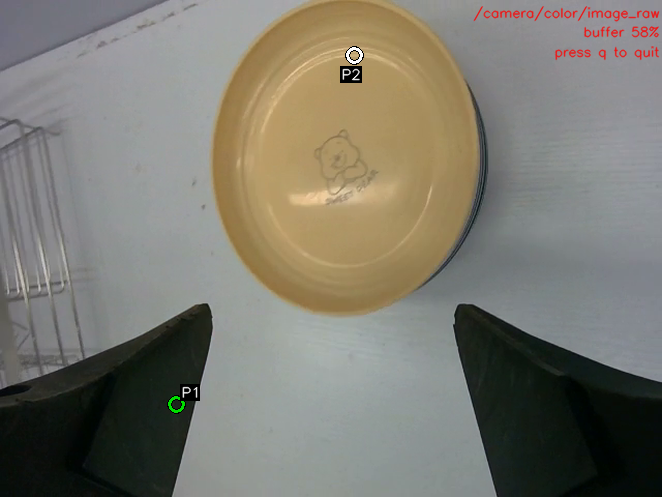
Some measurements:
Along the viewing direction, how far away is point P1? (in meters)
0.115 meters

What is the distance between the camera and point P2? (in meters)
0.251 meters

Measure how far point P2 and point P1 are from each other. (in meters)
0.221 meters

